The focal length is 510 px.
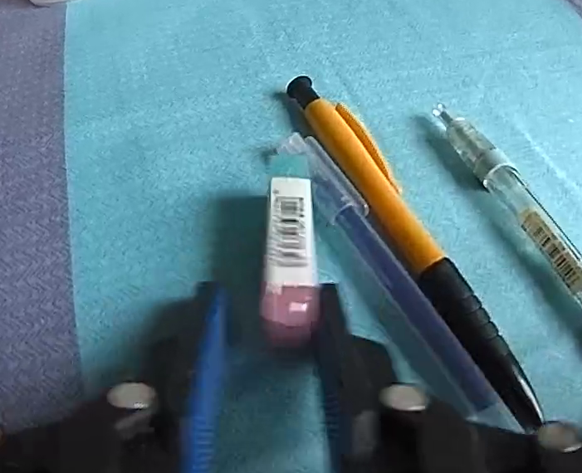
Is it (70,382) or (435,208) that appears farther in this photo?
(435,208)

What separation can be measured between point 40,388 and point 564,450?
0.116m

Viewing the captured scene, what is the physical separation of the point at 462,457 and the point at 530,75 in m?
0.173

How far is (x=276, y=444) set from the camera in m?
0.112

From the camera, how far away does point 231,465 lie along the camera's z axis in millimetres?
109

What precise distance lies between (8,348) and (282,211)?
83mm

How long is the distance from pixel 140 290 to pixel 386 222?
0.070 metres

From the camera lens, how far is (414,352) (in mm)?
126

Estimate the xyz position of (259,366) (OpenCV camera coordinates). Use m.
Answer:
(-0.008, 0.032, 0.122)

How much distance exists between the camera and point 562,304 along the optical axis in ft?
0.440

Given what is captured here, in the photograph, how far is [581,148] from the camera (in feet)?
0.552

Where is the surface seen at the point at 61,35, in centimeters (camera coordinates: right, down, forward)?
(-9.8, -8.4, 18.9)

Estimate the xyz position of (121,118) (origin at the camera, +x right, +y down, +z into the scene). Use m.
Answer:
(-0.058, -0.040, 0.164)

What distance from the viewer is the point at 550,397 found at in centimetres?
11.9

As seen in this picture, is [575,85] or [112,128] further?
[575,85]

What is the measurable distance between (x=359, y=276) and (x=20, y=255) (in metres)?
0.097

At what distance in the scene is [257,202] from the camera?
14.9 cm

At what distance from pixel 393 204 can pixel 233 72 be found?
3.16 inches

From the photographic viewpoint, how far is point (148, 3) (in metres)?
0.202

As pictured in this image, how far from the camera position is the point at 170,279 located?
134mm

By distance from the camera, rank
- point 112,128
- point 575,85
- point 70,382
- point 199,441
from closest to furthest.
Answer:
point 199,441
point 70,382
point 112,128
point 575,85

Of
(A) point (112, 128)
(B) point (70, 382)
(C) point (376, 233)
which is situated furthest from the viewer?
(A) point (112, 128)
